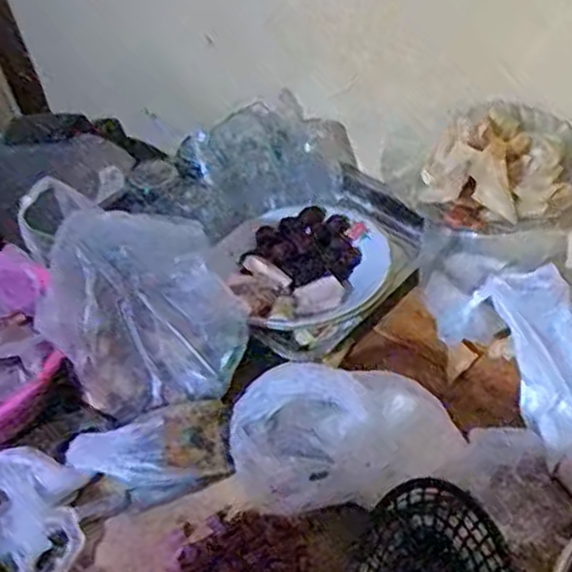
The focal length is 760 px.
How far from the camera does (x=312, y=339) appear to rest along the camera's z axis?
83.9 centimetres

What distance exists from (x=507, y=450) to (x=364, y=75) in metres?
0.557

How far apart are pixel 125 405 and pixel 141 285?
128 millimetres

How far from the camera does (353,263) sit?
91.9cm

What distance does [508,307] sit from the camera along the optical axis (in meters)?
0.747

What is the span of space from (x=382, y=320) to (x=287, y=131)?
11.90 inches

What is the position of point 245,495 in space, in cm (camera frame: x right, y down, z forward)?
(-3.8, 19.8, 72.0)

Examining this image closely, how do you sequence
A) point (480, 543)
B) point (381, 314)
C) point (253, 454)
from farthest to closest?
1. point (381, 314)
2. point (253, 454)
3. point (480, 543)

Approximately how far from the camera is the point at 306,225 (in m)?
0.970

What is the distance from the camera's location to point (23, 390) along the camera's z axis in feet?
2.449

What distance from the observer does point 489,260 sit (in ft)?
2.845

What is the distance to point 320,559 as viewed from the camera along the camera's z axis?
66.5cm

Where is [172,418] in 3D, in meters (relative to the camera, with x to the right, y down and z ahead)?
(-0.109, 0.128, 0.745)

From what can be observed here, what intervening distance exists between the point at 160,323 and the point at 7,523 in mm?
235

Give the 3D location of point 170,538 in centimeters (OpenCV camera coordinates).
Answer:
(-10.7, 23.4, 71.0)

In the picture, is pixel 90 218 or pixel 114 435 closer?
pixel 114 435

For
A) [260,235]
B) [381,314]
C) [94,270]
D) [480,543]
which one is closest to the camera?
[480,543]

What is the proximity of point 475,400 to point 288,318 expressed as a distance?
0.774ft

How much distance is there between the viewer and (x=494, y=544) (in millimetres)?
609

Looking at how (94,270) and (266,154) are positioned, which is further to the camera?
(266,154)

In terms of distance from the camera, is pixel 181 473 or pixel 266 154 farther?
pixel 266 154

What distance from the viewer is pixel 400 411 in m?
0.736

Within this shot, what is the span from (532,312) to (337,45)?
461mm
